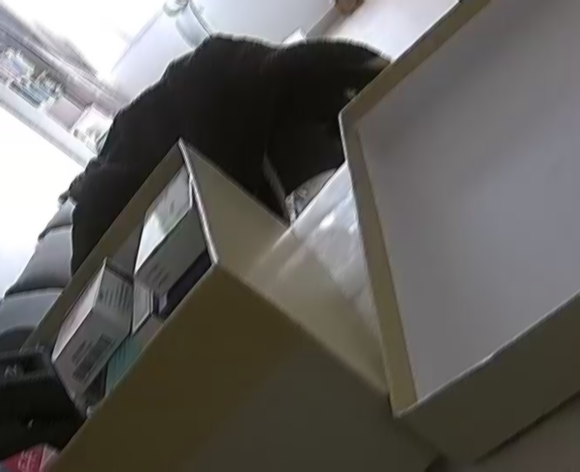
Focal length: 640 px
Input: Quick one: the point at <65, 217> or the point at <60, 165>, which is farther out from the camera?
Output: The point at <60, 165>.
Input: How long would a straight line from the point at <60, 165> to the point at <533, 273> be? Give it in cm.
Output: 355.6cm.
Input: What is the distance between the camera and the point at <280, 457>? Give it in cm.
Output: 21.1cm.
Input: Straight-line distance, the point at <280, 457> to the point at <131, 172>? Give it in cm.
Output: 84.6cm.
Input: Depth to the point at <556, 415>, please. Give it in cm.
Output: 20.1cm.
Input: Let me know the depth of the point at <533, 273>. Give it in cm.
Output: 25.5cm.
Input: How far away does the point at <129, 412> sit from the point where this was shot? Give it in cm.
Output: 19.7cm.
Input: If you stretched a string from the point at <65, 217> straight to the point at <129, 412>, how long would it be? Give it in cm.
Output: 245.8cm.
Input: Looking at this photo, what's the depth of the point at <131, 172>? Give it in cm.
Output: 100.2cm.
